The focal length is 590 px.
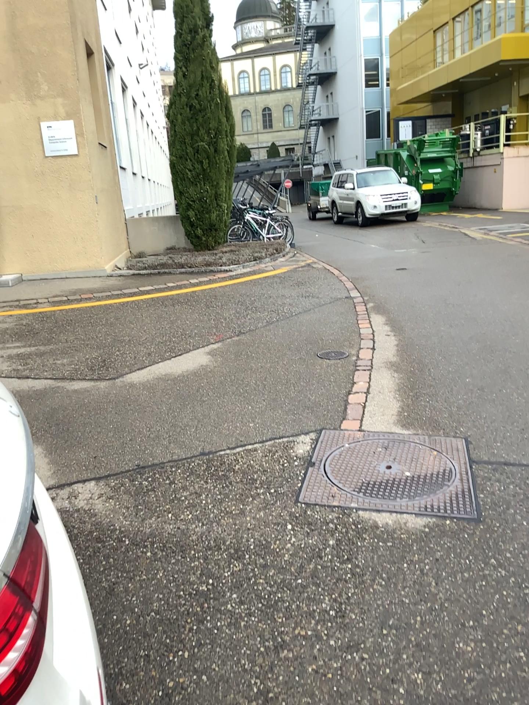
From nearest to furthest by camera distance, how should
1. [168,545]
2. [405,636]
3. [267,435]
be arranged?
1. [405,636]
2. [168,545]
3. [267,435]

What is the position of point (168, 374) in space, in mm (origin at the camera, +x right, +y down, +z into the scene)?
(-735, 230, 4523)

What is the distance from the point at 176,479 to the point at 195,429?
1.85 ft

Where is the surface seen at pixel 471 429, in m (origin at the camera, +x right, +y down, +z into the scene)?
(1.21, 0.49, 3.40)

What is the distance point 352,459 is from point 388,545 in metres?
0.74

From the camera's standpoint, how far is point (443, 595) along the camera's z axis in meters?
2.13

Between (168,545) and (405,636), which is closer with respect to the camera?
(405,636)

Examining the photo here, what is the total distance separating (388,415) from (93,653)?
8.69 ft

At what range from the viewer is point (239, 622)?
2.05 metres

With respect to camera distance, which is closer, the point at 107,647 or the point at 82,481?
the point at 107,647

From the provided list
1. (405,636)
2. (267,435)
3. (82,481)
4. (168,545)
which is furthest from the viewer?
(267,435)

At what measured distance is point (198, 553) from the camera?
2.42m

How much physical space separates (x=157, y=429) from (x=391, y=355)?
6.69 ft

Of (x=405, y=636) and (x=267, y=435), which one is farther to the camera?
(x=267, y=435)

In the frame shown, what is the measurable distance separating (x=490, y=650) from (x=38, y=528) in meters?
1.49

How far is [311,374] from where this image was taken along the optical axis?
4340mm

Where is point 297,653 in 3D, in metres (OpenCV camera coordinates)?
(0.11, 1.01, 1.91)

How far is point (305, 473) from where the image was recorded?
3008 millimetres

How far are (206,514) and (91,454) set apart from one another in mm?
953

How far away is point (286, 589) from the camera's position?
7.21 ft

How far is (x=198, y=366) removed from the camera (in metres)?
4.72

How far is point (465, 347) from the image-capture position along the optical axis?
15.3 feet

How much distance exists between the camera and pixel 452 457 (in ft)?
10.1
